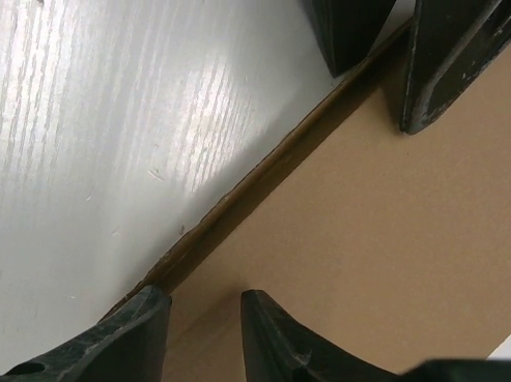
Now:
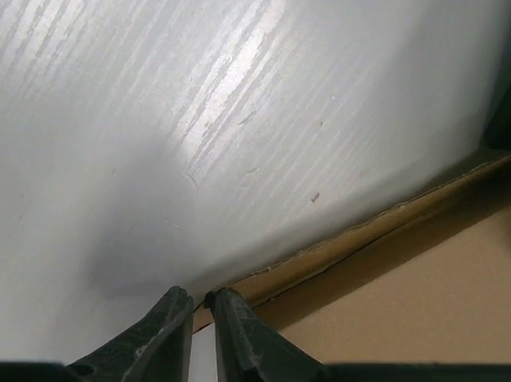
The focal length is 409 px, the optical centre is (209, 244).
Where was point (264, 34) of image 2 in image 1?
[74, 123]
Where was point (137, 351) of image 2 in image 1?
on the gripper
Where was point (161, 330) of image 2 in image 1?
on the gripper
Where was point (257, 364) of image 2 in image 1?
on the gripper
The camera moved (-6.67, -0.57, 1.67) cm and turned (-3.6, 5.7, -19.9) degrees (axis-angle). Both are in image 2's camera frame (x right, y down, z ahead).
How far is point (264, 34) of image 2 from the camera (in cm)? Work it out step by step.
In image 1: (74, 123)
Lens distortion: small
With the camera's turn undone = (74, 123) rotated by (3.6, -5.7, 19.9) degrees = (82, 42)
Shift in x = 82 - 264 = -182 px
Pixels from centre = 82 - 209 = -127 px
Depth = (focal length × move right - pixels from centre × move ahead) / shift = (409 × (-6.67) - (-127) × 1.67) / (-182) = (-2728.03 - (-212.09)) / (-182) = -2515.94 / (-182) = 13.8 cm
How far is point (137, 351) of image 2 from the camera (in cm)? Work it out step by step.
In image 1: it moves with the camera, so can't triangulate
Depth by eye ≈ 8.3 cm
